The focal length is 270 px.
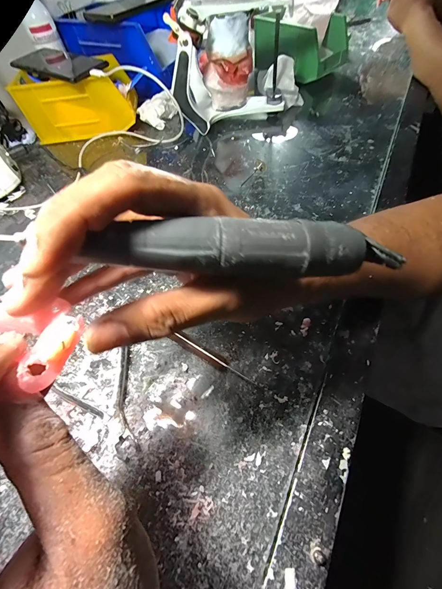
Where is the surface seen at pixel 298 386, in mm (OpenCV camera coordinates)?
(65, 76, 227)

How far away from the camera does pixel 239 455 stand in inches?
7.96

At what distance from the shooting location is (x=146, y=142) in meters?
0.459

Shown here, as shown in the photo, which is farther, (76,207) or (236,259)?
(236,259)

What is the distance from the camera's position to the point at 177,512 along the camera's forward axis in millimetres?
188

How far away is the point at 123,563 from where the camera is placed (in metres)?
0.094

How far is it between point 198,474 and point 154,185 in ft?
0.637

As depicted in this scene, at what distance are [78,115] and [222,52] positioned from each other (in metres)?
0.252

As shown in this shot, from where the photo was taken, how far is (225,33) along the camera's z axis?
1.198ft

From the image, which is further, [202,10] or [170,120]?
[170,120]

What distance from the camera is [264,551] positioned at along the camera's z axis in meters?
0.174

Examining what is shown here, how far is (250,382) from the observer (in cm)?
22.9

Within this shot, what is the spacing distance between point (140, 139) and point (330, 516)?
1.784 feet

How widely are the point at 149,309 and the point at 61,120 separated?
1.660 ft

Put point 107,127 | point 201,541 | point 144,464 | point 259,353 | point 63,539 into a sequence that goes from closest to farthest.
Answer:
1. point 63,539
2. point 201,541
3. point 144,464
4. point 259,353
5. point 107,127

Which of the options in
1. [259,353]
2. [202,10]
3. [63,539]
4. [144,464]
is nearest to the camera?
[63,539]

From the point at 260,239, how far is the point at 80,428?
0.693 ft

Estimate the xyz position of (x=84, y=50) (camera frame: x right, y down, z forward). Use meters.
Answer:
(-0.260, -0.468, 0.518)

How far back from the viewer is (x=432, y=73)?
0.474 meters

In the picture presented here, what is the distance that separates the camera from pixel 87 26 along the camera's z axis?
1.577ft

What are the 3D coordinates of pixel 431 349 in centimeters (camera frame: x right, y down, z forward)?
(71.7, 18.7, 90.6)

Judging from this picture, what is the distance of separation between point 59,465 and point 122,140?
485mm

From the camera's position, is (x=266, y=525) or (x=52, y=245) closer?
(x=52, y=245)
